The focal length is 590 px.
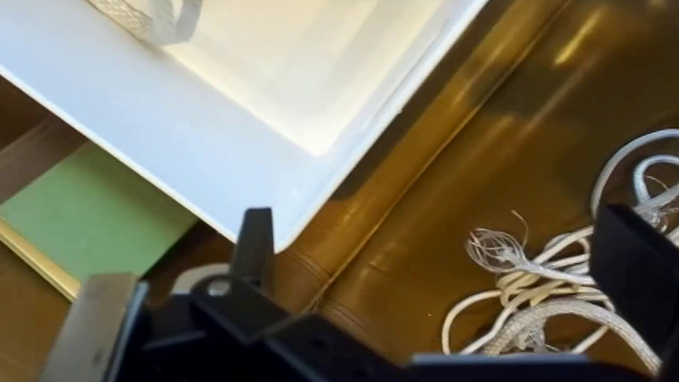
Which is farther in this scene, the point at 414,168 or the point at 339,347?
the point at 414,168

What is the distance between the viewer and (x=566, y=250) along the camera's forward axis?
0.512 metres

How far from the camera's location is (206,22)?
50.2 centimetres

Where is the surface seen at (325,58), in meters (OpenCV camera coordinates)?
(-0.012, -0.112, 0.491)

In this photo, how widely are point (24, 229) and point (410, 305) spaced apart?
336mm

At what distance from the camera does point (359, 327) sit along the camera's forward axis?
559 mm

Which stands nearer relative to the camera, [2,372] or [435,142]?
[2,372]

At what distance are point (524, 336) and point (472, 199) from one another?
143 millimetres

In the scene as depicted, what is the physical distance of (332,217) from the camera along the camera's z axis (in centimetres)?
53.8

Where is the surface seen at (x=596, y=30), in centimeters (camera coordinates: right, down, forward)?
(19.4, -12.2, 44.4)

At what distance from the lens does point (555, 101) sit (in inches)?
18.50

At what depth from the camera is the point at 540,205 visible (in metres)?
0.504

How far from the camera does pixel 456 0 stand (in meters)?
0.402

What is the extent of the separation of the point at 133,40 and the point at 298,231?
255 millimetres

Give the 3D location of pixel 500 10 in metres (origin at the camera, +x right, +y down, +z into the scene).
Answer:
(0.123, -0.138, 0.446)

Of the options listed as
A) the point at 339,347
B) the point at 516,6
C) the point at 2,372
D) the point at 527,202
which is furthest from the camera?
the point at 527,202

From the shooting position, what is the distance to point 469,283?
54.3 cm

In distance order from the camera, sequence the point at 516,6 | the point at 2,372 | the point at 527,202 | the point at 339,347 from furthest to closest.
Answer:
the point at 527,202
the point at 516,6
the point at 2,372
the point at 339,347

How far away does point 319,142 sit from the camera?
0.520 m

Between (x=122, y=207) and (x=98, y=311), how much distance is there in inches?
14.50

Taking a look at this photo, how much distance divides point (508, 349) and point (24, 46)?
480 mm

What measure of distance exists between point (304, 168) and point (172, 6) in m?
0.179

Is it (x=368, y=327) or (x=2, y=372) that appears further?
(x=368, y=327)
